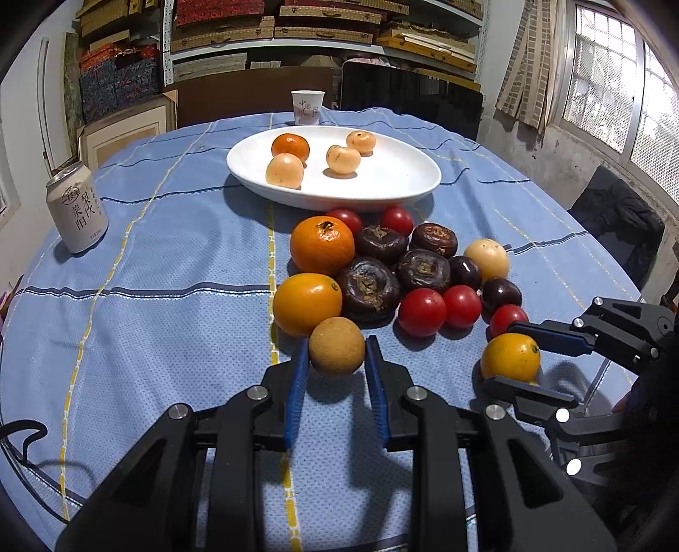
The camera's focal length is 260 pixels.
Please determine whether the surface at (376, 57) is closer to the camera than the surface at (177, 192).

no

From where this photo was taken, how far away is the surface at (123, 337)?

0.130 meters

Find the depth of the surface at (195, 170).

0.312 meters

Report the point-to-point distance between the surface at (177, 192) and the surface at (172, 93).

1.176 meters

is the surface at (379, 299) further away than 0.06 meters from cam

yes

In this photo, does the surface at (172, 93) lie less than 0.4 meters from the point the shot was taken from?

no

